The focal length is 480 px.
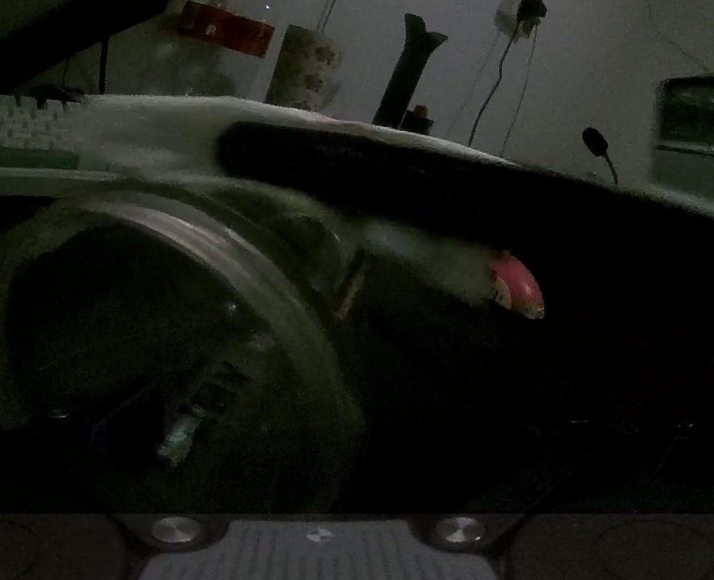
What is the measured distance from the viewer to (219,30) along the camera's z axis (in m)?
0.486

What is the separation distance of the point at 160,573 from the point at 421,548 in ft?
0.111

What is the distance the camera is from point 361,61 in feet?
2.366

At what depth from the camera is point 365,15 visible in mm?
670

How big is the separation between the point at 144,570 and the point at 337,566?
24 mm

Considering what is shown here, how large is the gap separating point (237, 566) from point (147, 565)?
0.46 inches

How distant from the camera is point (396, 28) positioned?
72.8cm

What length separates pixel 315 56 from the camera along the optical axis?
555 mm

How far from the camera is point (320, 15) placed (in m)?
0.614

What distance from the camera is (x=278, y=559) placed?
54mm

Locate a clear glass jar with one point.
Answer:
(168, 343)

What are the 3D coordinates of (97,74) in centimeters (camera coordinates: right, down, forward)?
(-28.9, -24.2, 44.4)

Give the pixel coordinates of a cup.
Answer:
(304,64)

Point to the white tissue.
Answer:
[154, 129]

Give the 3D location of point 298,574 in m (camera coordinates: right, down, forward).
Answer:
(-0.006, 0.035, 0.051)

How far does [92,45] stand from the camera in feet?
1.388
